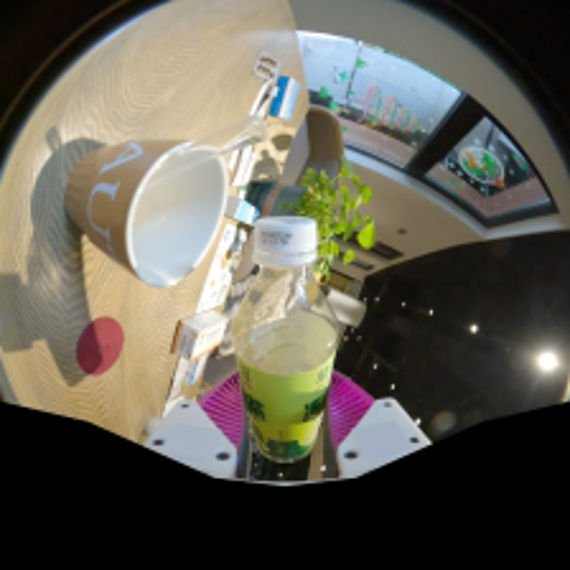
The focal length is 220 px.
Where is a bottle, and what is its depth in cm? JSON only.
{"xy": [286, 334], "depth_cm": 9.1}
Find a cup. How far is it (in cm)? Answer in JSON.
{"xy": [120, 187], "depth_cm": 7.3}
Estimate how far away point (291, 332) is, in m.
0.09
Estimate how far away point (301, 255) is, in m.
0.09
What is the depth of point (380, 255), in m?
4.29
